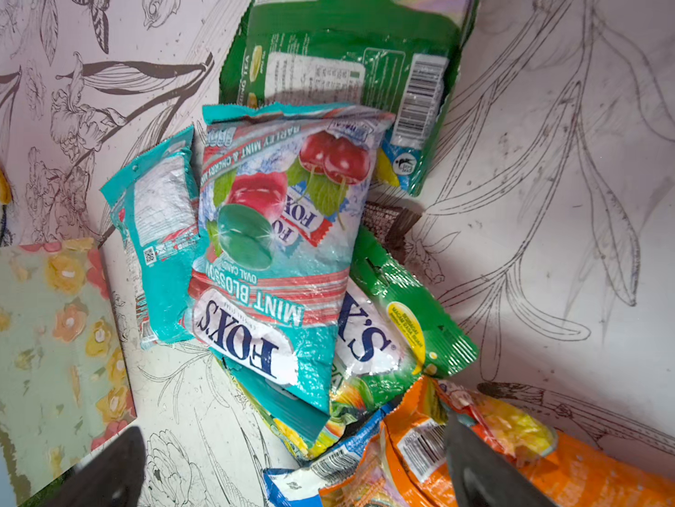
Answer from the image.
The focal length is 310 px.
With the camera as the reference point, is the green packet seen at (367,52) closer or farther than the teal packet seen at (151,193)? Closer
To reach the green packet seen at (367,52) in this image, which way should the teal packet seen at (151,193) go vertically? Up
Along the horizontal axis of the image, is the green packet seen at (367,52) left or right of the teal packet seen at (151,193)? Right
